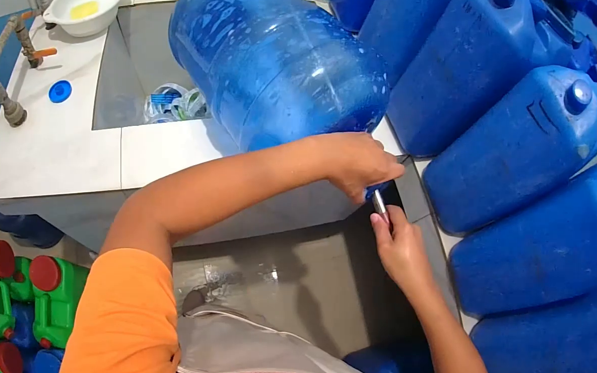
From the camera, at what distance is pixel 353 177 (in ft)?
1.213

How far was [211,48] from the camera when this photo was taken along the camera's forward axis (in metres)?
0.407

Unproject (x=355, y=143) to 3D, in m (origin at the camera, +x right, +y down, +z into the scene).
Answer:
(0.069, -0.052, 0.370)

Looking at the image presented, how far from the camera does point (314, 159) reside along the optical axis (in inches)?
13.50

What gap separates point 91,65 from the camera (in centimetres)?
54.6

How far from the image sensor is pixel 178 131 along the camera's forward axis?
1.772ft

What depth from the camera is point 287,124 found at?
0.378m

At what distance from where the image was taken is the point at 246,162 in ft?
1.045

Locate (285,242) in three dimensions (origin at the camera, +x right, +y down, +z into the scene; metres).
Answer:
(-0.061, 0.268, 1.476)

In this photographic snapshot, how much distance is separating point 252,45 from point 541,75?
1.409 ft

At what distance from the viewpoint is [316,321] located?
1.311 m

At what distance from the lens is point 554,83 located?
318 mm

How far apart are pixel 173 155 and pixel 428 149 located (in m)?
0.499

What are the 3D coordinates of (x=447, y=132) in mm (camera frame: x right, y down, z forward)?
(285, -94, 534)
